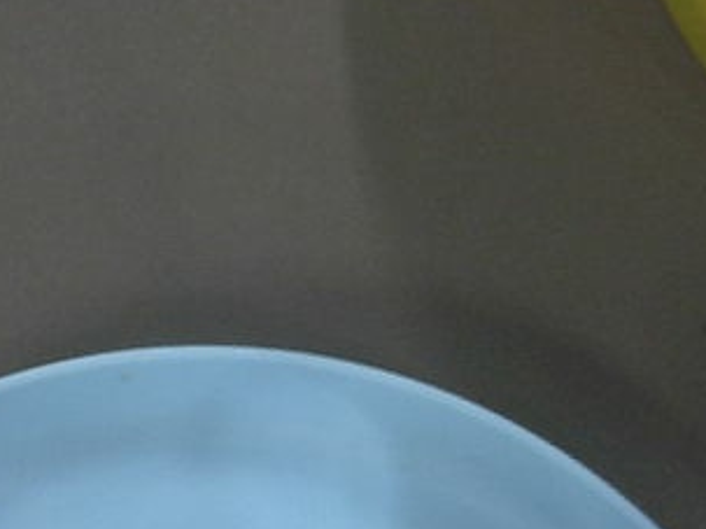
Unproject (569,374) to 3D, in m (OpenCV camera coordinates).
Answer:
(0.036, 0.018, 0.180)

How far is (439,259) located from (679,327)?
0.041 metres

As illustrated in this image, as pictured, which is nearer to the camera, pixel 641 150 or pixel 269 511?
pixel 269 511

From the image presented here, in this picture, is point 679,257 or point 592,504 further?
point 679,257

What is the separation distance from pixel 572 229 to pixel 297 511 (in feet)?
0.213

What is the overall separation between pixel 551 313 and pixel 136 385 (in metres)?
0.070

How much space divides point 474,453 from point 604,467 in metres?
0.031

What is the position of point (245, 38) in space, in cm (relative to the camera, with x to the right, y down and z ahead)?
(-1.8, -3.7, 18.1)

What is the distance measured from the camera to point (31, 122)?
0.176 meters

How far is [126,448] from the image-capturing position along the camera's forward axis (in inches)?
6.27

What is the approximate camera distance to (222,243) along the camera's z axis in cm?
17.7

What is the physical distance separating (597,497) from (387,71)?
0.250ft

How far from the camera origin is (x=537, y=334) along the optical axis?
18.1 cm

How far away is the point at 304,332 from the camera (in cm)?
17.7

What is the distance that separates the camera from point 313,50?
18.2cm

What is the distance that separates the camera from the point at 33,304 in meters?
0.173

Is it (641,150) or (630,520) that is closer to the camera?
(630,520)

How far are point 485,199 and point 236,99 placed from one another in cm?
4.4

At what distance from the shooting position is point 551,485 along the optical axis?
0.160m

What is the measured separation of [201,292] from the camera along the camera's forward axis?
6.93 inches

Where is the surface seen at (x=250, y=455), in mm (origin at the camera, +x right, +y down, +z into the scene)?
(-16, 29, 162)
